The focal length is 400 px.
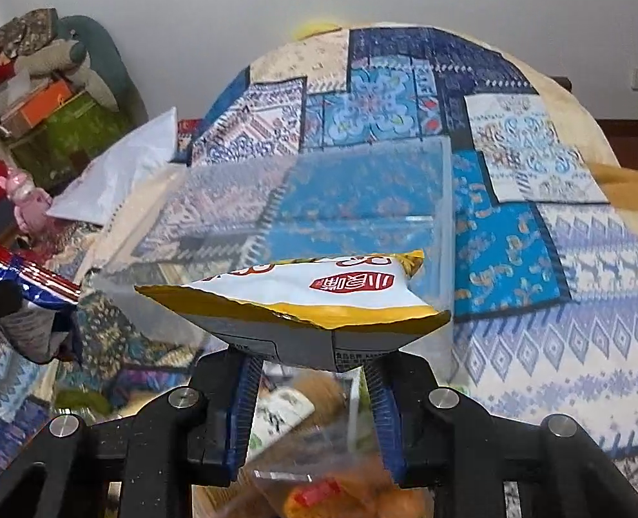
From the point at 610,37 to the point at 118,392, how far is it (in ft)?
5.436

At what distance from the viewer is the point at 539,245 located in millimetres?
264

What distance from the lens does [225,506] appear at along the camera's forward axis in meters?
0.146

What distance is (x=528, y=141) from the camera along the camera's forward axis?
0.422 m

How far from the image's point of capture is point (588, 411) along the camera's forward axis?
6.73 inches

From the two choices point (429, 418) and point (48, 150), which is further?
point (48, 150)

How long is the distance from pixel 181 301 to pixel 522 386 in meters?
0.203

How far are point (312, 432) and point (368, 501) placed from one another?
4.4 centimetres

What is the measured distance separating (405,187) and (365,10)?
113.4 centimetres

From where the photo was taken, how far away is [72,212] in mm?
877

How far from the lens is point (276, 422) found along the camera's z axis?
0.182 meters

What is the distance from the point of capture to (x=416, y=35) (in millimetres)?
567

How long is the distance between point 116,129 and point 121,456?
1.765m

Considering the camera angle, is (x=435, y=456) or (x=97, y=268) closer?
(x=435, y=456)

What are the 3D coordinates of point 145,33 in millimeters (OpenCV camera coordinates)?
(-718, -924, 1347)

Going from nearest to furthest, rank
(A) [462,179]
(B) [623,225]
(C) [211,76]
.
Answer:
1. (B) [623,225]
2. (A) [462,179]
3. (C) [211,76]

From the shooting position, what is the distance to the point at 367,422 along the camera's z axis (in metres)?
0.182

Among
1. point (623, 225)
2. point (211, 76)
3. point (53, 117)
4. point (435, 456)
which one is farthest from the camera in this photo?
point (211, 76)

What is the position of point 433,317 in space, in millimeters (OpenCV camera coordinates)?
(22, 12, 75)

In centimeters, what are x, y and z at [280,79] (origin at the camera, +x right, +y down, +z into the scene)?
(-5.8, -27.0, 55.9)

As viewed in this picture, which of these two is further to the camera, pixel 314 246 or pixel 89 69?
pixel 89 69

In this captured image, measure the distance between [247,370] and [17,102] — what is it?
1701 mm

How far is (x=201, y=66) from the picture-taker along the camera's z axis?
4.692ft
